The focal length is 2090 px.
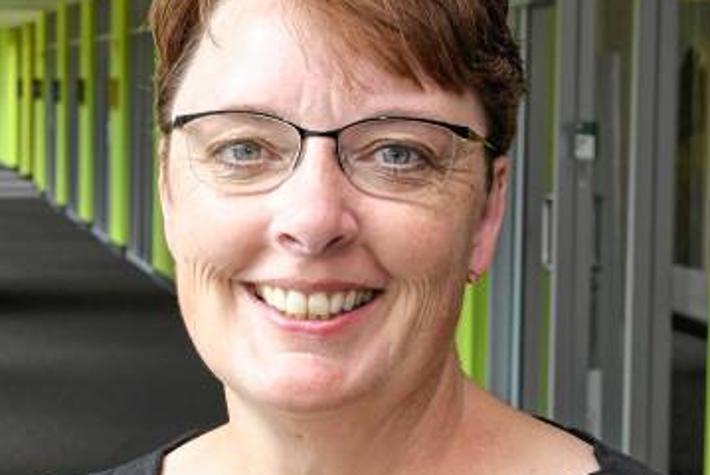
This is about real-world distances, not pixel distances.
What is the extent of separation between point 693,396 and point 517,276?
0.92 metres

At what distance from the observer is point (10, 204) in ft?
97.6

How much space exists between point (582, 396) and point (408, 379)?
713cm

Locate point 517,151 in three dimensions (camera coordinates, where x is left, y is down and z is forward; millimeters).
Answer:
(-713, -378, 9265)

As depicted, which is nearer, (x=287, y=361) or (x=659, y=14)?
(x=287, y=361)

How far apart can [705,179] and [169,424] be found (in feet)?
12.5

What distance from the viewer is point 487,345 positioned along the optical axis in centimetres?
953

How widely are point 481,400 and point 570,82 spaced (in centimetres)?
699

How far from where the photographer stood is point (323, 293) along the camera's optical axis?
1.40 m

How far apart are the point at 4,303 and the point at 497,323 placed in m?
7.59

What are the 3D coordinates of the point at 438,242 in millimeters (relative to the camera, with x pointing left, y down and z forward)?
(-56, 3, 1415)

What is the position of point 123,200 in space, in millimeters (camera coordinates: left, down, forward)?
(2377, -378, 21378)

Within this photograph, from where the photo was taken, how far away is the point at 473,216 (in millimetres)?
1447

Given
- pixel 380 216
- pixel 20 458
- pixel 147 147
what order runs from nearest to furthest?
pixel 380 216 → pixel 20 458 → pixel 147 147

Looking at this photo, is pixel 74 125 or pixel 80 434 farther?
pixel 74 125

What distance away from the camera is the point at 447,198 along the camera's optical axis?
1.41 m

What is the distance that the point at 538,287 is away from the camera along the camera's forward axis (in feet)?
29.9

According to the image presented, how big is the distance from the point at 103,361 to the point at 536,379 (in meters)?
4.60

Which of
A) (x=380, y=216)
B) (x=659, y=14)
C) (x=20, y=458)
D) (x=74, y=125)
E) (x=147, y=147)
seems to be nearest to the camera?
(x=380, y=216)

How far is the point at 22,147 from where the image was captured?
127 ft

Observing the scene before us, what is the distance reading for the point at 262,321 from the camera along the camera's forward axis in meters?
1.43

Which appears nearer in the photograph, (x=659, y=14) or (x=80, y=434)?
(x=659, y=14)

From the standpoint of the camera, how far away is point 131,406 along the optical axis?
36.6 feet
